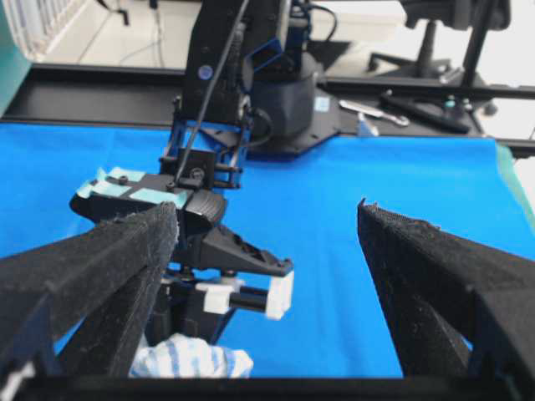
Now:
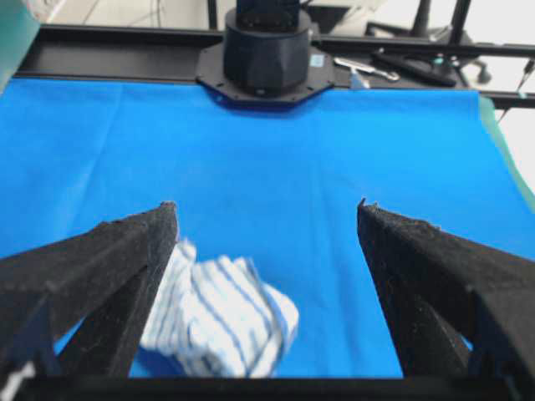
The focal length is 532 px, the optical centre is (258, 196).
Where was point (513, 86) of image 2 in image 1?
[527, 131]
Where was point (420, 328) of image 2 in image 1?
on the gripper
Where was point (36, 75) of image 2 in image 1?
[23, 120]
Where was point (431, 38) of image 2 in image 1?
[442, 80]
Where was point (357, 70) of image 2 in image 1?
[364, 115]
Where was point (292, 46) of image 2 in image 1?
[294, 92]
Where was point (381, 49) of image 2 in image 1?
[389, 91]
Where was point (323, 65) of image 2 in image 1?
[328, 109]
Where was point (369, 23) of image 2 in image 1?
[372, 54]
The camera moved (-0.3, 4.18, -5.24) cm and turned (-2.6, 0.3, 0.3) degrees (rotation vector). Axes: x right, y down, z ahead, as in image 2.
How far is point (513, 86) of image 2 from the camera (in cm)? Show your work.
In image 1: (527, 131)
Lens distortion: small
With the camera's turn undone = (527, 131) rotated by (2.6, -0.3, -0.3) degrees = (525, 105)
Parallax in y = 105 - 86 = 19 px
Pixels from centre = 105 - 196 = -91 px
Depth = (focal length * move down - pixels from centre * move ahead) / parallax = (532 * 4.18 - (-91) * (-5.24)) / 19 = (2223.76 - 476.84) / 19 = 1746.92 / 19 = 91.9 cm
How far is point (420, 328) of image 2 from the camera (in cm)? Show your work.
In image 1: it moves with the camera, so can't triangulate
Depth by eye ~ 12.5 cm
